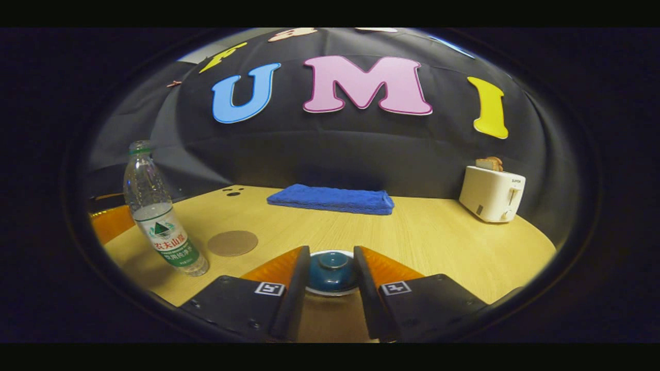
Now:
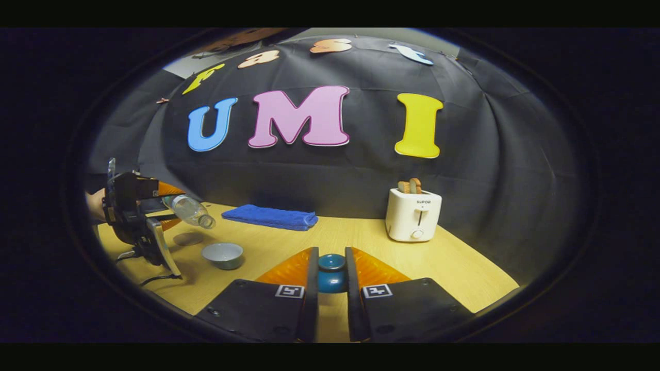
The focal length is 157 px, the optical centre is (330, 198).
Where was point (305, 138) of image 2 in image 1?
[382, 103]
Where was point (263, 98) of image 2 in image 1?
[318, 61]
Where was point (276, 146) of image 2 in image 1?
[343, 111]
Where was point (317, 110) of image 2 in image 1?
[392, 77]
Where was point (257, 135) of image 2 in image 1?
[315, 98]
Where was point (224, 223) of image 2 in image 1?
[274, 211]
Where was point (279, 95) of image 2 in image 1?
[339, 60]
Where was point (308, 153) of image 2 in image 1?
[383, 122]
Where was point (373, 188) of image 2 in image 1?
[449, 164]
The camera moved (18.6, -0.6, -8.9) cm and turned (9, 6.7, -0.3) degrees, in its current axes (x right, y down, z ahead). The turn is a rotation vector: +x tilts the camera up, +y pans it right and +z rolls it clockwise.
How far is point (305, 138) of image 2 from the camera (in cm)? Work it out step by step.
In image 1: (382, 103)
Lens distortion: too large to triangulate
Depth: about 48.8 cm
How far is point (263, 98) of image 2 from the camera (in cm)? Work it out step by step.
In image 1: (318, 61)
Lens distortion: too large to triangulate
Depth: about 43.0 cm
